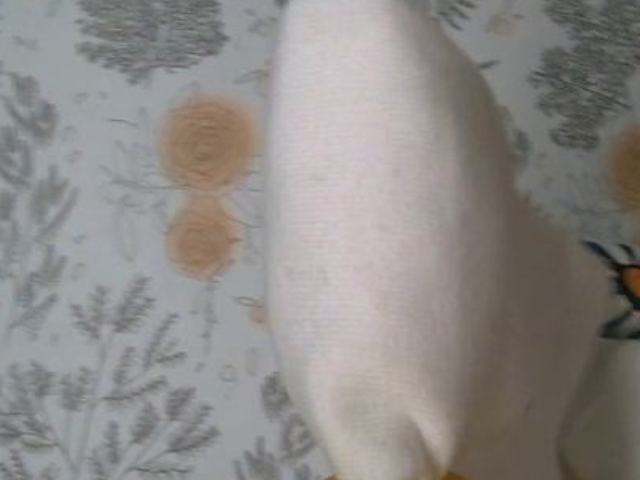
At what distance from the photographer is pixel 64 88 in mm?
275

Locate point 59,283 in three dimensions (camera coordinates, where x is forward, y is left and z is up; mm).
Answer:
(268, 107, -18)

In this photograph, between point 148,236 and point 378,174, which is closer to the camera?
point 378,174

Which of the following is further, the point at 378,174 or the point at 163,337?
the point at 163,337

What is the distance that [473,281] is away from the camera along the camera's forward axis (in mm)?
80

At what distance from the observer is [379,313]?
0.243ft

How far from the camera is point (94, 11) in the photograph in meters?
0.278

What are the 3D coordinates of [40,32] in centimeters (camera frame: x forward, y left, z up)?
(27.7, 11.7, 8.7)

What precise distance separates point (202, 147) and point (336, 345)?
0.209 m

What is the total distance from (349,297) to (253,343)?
194 mm

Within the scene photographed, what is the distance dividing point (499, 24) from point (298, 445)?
20.3cm

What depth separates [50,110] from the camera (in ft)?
0.900

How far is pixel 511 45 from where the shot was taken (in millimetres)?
273

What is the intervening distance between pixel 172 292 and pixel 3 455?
3.71 inches

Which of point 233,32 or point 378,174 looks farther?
point 233,32

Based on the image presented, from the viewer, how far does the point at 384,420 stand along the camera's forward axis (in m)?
0.074

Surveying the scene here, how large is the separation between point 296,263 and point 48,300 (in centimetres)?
21.8

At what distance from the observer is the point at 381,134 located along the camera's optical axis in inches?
3.02

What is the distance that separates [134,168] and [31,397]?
103 millimetres

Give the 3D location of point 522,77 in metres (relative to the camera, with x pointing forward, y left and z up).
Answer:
(0.272, -0.090, 0.072)

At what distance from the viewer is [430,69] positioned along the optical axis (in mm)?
79
